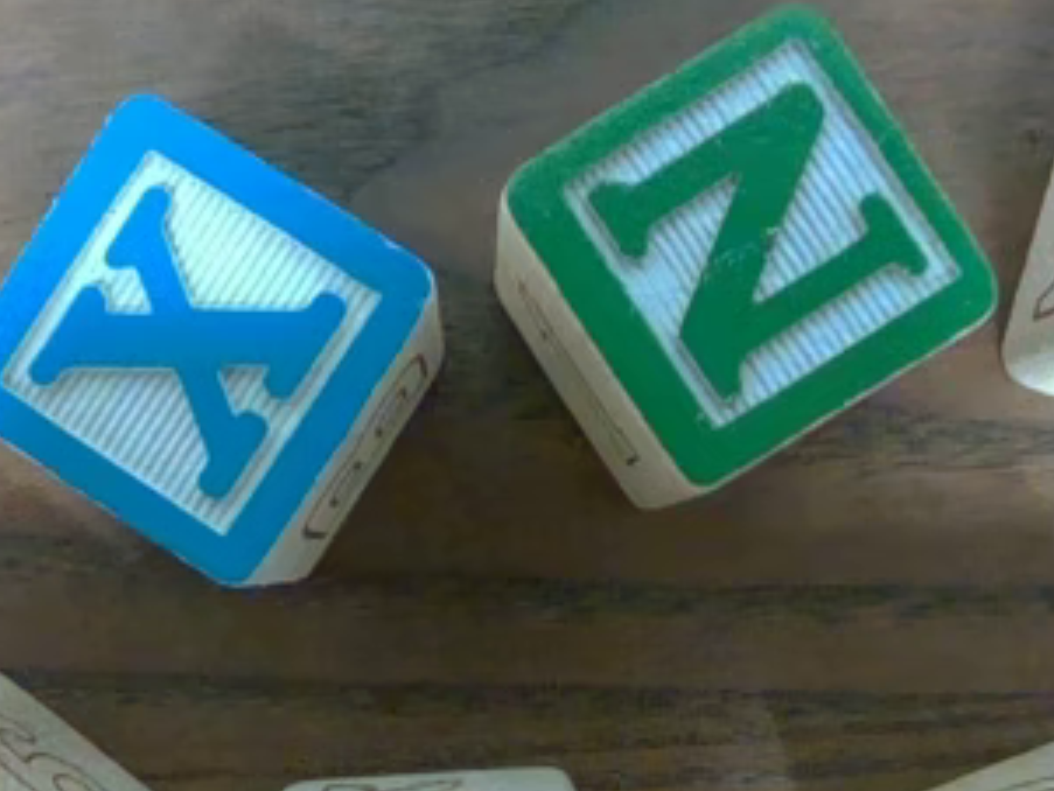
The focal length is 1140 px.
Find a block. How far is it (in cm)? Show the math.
Pixel: (197, 365)
Opposite edges: (106, 507), (307, 191)
Size in pixels = sqrt((307 - 106)^2 + (507 - 191)^2) = 375 px
Real size ≈ 3.0 cm
Distance from the camera = focal length * real size / size in pixels = 1140 * 3.0 / 375 = 9.1 cm
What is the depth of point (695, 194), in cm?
8.9
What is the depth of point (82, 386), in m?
0.091
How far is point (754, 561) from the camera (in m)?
0.117
